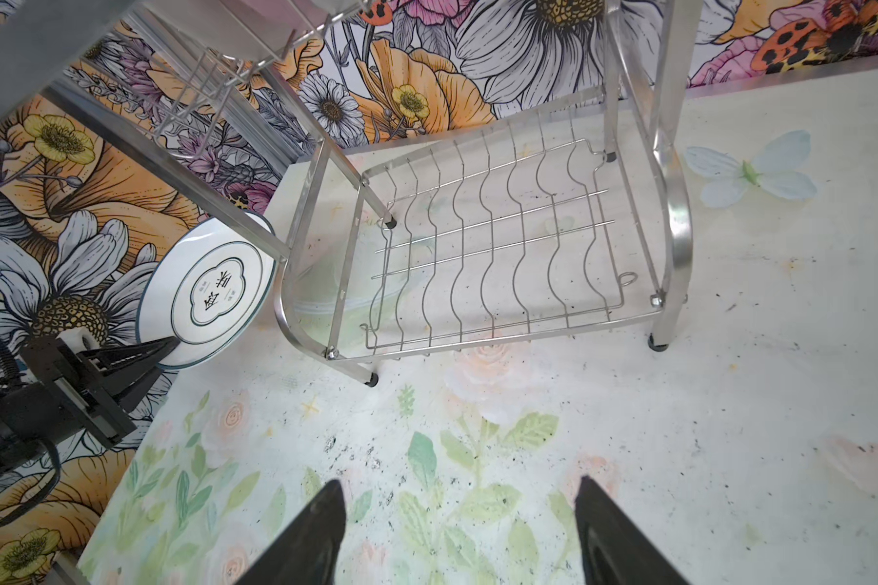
**Would you need to slide right to line up with the white teal-rimmed plate located at (206, 291)? Yes or no?**
no

**Please tell me the depth of the white teal-rimmed plate located at (206, 291) as seen from the camera. [m]**
0.394

